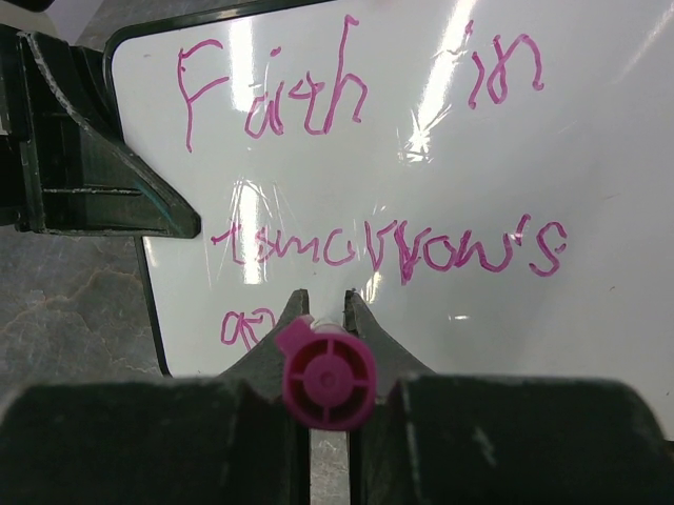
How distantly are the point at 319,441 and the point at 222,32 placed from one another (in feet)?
0.78

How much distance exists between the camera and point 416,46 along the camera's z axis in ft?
0.56

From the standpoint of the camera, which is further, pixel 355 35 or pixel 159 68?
pixel 159 68

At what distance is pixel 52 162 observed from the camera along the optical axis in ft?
0.72

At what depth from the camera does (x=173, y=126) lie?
0.702ft

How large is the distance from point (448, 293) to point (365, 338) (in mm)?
104

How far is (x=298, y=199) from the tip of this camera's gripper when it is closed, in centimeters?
7.4

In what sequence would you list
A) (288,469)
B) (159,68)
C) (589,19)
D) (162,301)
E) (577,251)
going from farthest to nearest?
1. (162,301)
2. (159,68)
3. (577,251)
4. (589,19)
5. (288,469)

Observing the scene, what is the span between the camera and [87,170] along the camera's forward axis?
0.744 feet

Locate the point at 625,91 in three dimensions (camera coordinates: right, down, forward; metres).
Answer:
(0.111, -0.062, 0.156)

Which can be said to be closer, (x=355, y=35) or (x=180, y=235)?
(x=355, y=35)

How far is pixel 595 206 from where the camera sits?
0.17 metres

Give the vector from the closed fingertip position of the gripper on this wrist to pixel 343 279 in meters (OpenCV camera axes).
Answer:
(0.007, -0.005, 0.060)

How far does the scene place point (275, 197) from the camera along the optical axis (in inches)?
8.21

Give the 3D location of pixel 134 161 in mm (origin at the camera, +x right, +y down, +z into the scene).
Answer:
(-107, -49, 218)

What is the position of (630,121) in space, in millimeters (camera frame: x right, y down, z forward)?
(114, -51, 158)

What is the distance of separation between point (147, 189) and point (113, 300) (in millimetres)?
189

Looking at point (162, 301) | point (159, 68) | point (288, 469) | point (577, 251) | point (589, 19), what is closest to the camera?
point (288, 469)

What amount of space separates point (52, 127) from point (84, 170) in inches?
1.03

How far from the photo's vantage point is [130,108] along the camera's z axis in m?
0.22

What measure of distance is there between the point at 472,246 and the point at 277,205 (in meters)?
0.10

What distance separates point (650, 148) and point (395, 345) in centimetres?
13.9

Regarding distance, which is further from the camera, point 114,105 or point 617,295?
point 114,105

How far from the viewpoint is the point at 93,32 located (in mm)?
545

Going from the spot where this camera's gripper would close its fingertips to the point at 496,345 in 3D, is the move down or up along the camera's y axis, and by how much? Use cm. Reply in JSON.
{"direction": "down", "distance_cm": 2.4}

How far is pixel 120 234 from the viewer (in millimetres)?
227

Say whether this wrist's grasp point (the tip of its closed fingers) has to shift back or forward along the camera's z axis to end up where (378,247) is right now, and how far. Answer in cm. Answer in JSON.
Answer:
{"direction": "forward", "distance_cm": 5.0}
